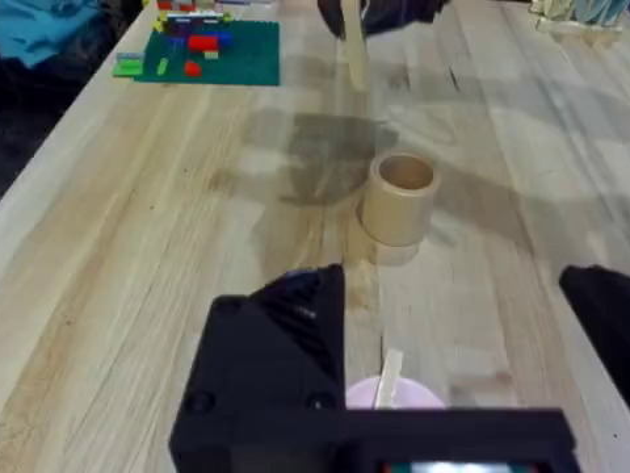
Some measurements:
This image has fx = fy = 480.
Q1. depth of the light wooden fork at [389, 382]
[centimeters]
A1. about 30.3 centimeters

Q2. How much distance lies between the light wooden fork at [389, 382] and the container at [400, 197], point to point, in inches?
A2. about 5.4 inches

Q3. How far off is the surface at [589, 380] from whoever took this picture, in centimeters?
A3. about 32.1 centimeters

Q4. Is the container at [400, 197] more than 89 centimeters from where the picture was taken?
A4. no

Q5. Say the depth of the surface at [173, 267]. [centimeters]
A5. about 37.4 centimeters

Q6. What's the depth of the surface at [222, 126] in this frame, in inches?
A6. about 19.7 inches

